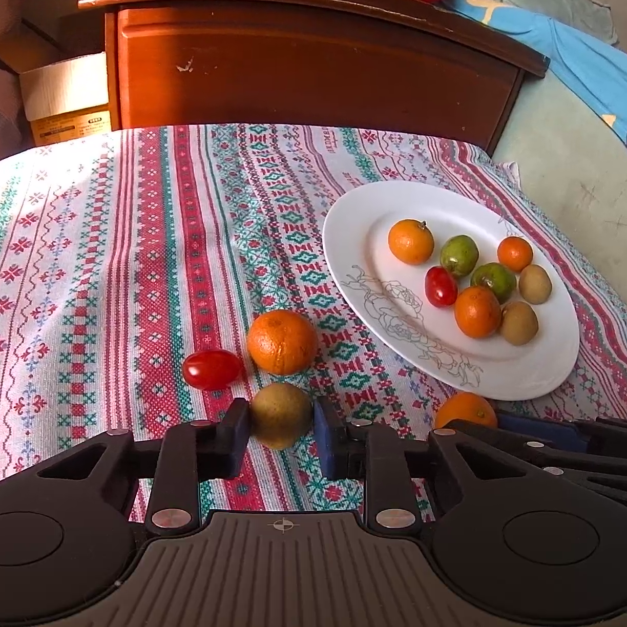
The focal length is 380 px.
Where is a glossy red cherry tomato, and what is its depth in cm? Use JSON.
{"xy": [213, 368], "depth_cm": 16.5}
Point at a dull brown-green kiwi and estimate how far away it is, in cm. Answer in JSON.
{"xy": [280, 415], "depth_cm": 13.8}
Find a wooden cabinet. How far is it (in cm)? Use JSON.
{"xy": [309, 68], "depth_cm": 29.9}
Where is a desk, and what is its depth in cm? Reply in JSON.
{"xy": [89, 279], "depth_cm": 19.6}
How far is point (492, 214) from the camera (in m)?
0.291
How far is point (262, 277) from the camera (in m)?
0.221
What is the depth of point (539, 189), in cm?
35.6
